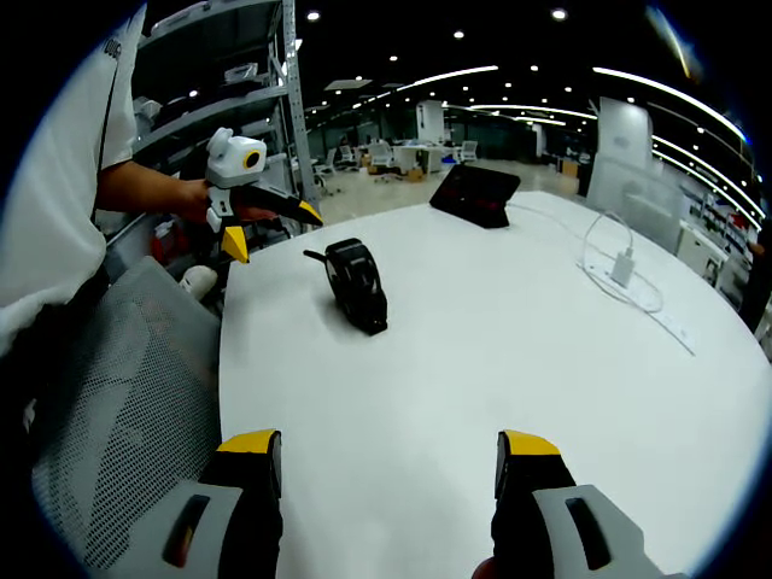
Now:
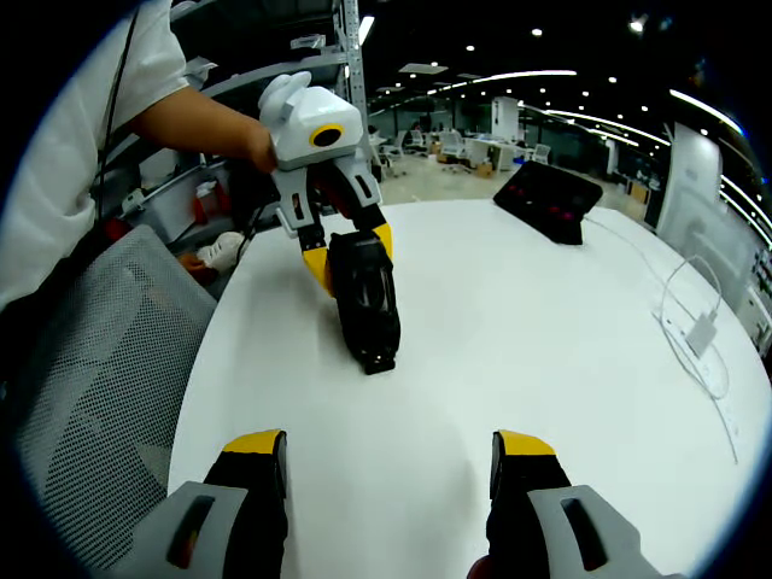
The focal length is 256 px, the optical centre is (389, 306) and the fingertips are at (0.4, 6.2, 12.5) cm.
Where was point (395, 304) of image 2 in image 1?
[380, 285]
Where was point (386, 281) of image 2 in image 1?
[373, 266]
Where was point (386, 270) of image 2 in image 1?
[371, 261]
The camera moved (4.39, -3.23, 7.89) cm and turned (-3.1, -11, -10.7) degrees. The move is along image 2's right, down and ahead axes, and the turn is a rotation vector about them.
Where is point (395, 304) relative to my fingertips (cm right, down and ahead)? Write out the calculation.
Same point in image 1: (380, 285)
Lens distortion: small
Corrected for the turn = (380, 285) rotated by (3.1, 11, 10.7) degrees = (435, 274)
Parallax in x = 435 - 395 = 40 px
Pixels from centre = 435 - 389 = 46 px
Depth = (focal length * move right - pixels from centre * move ahead) / parallax = (256 * 4.39 - 46 * 7.89) / 40 = (1123.84 - 362.94) / 40 = 760.9 / 40 = 19.0 cm
Right of the camera = (x - centre x) * depth / focal length = (395 - 389) * 19.0 / 256 = 0.4 cm
Down from the camera = (y - centre y) * depth / focal length = (304 - 306) * 19.0 / 256 = -0.1 cm
From the fingertips = (right, down, depth) - fingertips = (0.4, -0.1, 19.0) - (0.4, 6.2, 12.5) = (0.0, -6.3, 6.5) cm
Between the fingers? no
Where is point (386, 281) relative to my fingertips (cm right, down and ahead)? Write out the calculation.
Same point in image 1: (373, 266)
Lens distortion: small
Corrected for the turn = (373, 266) rotated by (3.1, 11, 10.7) degrees = (431, 254)
Parallax in x = 431 - 386 = 45 px
Pixels from centre = 431 - 389 = 42 px
Depth = (focal length * move right - pixels from centre * move ahead) / parallax = (256 * 4.39 - 42 * 7.89) / 45 = (1123.84 - 331.38) / 45 = 792.46 / 45 = 17.6 cm
Right of the camera = (x - centre x) * depth / focal length = (386 - 389) * 17.6 / 256 = -0.2 cm
Down from the camera = (y - centre y) * depth / focal length = (281 - 306) * 17.6 / 256 = -1.7 cm
From the fingertips = (right, down, depth) - fingertips = (-0.2, -1.7, 17.6) - (0.4, 6.2, 12.5) = (-0.6, -7.9, 5.1) cm
Between the fingers? no
